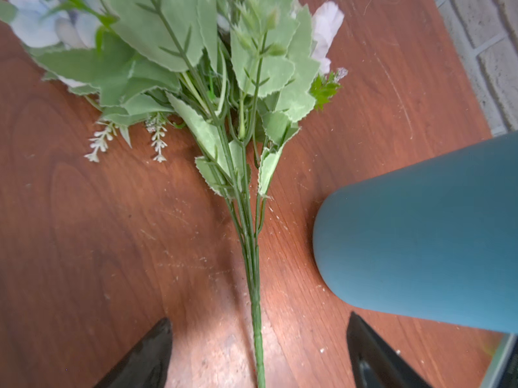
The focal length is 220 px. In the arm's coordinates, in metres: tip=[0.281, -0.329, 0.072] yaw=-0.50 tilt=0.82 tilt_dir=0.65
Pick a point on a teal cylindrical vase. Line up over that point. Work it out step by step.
Teal cylindrical vase: at (443, 235)
Going straight down, the gripper lands at: (223, 306)
Gap right in the picture ~ 0.076 m
Gap up in the picture ~ 0.037 m
Picture right, in the arm's axes = (cos(yaw), sin(yaw)) = (cos(-0.50), sin(-0.50)) = (0.878, -0.479)
Picture up, in the arm's axes = (-sin(yaw), cos(yaw)) = (0.479, 0.878)
Move = gap right * picture right + gap up * picture up = 0.076 * (0.878, -0.479) + 0.037 * (0.479, 0.878) = (0.084, -0.004) m
Target = tip + move = (0.281, -0.329) + (0.084, -0.004) = (0.365, -0.333) m
Length of the move = sqrt(0.084**2 + (-0.004)**2) = 0.084 m
Lined up to begin with (within 0.02 m)? 0.084 >= 0.02, so no
